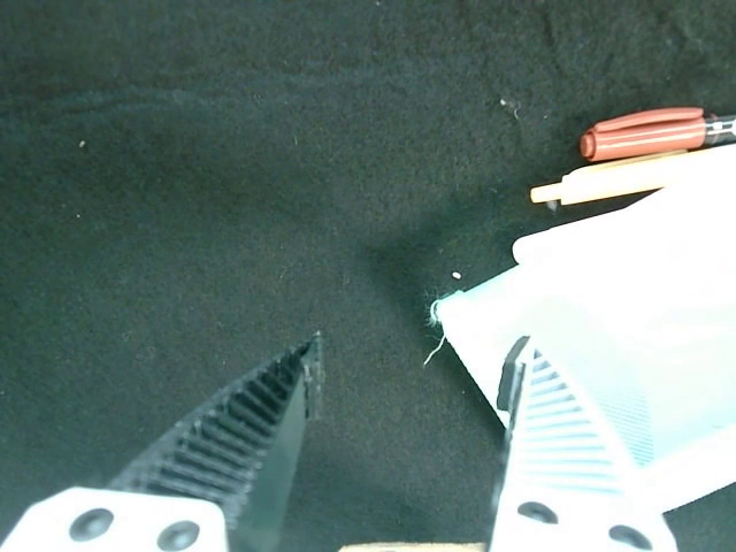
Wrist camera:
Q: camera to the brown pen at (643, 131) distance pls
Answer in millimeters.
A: Around 187mm.
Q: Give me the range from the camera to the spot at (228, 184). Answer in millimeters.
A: The camera is 208mm from the spot at (228, 184).
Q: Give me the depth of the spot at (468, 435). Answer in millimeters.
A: Around 219mm.
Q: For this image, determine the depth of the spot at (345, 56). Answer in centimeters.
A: It's roughly 19.8cm from the lens.
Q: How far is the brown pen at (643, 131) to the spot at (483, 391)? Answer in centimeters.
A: I get 11.1cm.
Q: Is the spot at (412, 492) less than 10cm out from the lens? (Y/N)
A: N
